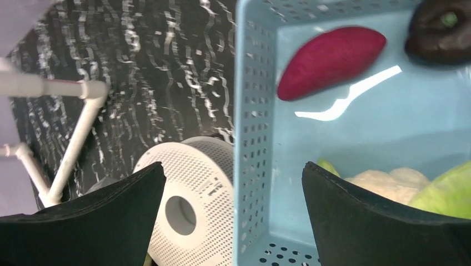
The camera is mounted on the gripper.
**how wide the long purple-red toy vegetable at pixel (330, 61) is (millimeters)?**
Just about 50 millimeters.

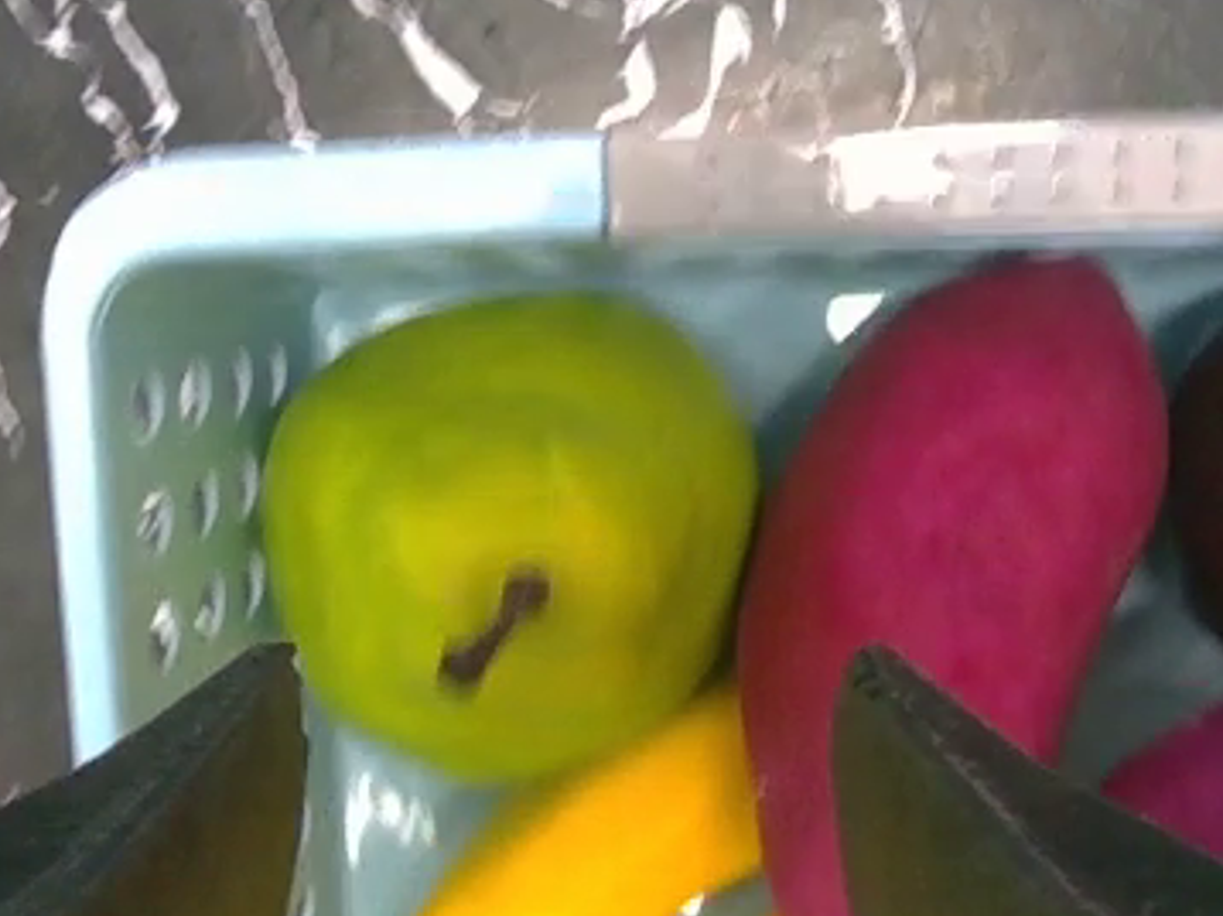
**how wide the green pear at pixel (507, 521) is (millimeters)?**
Just about 68 millimeters.

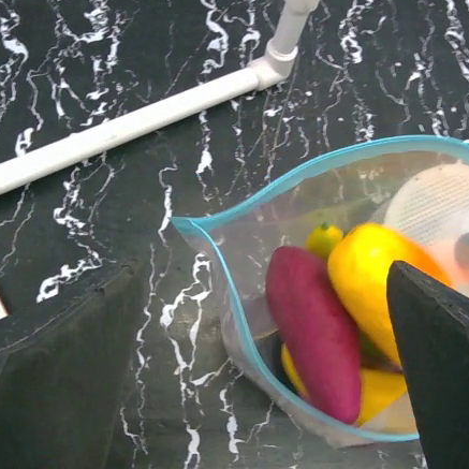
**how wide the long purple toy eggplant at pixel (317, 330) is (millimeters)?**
Just about 44 millimeters.

